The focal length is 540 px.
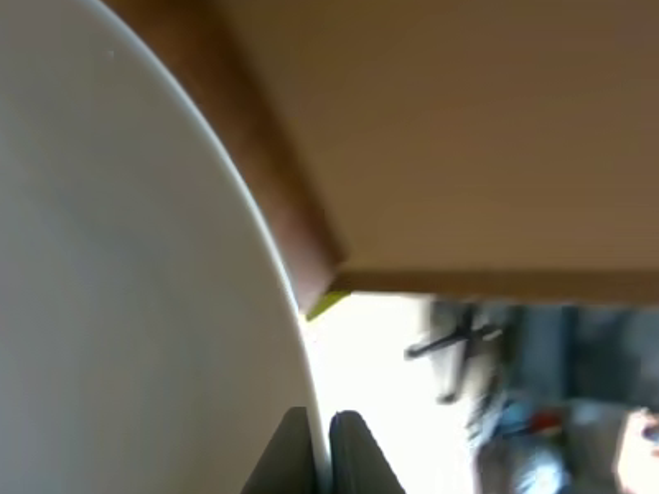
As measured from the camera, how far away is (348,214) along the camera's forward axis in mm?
590

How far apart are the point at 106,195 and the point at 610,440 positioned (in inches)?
97.14

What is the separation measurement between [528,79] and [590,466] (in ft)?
7.386

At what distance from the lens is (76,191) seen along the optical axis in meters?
0.121

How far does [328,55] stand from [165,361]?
402 mm

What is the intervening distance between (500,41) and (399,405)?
6.382 feet

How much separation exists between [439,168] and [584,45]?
15.9 cm

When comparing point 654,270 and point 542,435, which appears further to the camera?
point 542,435

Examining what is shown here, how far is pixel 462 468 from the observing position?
254.2 cm

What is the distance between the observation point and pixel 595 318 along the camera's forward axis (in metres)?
2.061

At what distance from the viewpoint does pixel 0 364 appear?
0.128 meters

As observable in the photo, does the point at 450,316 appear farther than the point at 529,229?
Yes

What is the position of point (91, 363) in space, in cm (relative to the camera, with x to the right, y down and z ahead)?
(-5.8, 2.8, 12.9)

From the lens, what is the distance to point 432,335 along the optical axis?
2400 millimetres

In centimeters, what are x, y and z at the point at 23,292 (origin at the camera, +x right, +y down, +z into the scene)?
(-7.3, 1.1, 12.6)

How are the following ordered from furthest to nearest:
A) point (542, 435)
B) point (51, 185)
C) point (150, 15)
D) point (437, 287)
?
point (542, 435), point (437, 287), point (150, 15), point (51, 185)

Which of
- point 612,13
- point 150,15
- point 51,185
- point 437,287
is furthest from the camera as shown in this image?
point 437,287

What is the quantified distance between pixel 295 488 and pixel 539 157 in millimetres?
427

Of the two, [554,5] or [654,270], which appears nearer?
[554,5]

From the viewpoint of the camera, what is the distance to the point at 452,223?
0.527 metres

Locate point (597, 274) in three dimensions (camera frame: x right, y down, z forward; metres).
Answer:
(0.239, 0.024, 0.480)

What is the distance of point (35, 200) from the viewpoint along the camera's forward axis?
0.123 meters

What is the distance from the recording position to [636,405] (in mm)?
1938
